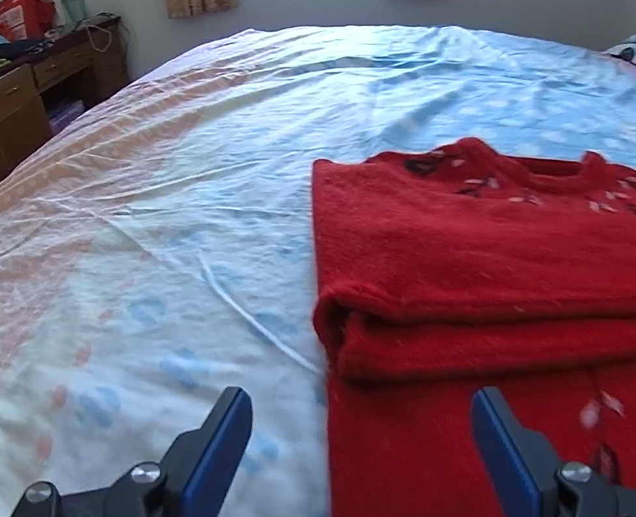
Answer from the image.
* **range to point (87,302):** 242 mm
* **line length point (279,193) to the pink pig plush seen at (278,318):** Not found
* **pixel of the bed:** (110,238)
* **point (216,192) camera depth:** 337 mm
